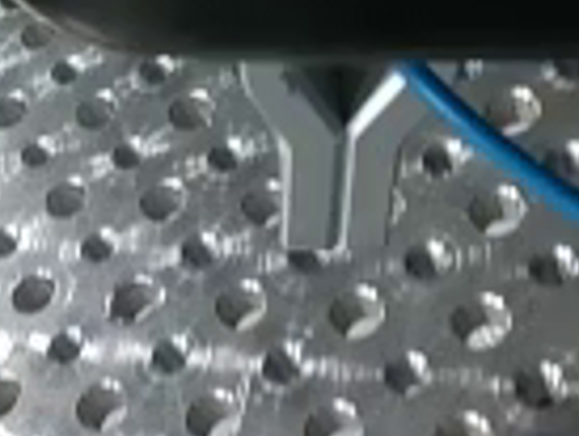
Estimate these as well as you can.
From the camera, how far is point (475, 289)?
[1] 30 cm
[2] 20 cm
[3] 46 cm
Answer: 2
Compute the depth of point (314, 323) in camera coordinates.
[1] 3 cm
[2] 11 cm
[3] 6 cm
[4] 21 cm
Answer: 4
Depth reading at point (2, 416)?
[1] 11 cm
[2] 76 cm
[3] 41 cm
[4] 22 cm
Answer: 4
